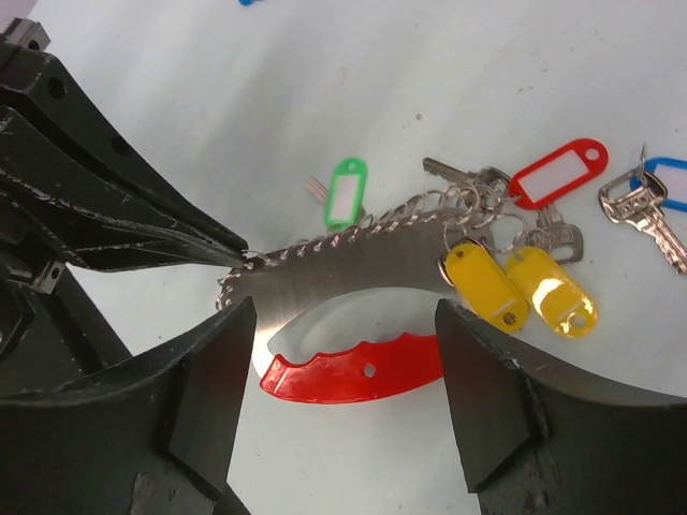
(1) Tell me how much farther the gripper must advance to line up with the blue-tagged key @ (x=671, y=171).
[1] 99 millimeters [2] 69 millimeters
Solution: 2
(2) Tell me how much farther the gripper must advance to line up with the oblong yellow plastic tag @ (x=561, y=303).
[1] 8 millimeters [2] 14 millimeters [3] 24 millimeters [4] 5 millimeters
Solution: 3
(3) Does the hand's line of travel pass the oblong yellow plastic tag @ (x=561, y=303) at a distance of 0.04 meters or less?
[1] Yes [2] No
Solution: 2
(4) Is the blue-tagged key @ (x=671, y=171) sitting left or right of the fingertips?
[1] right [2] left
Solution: 1
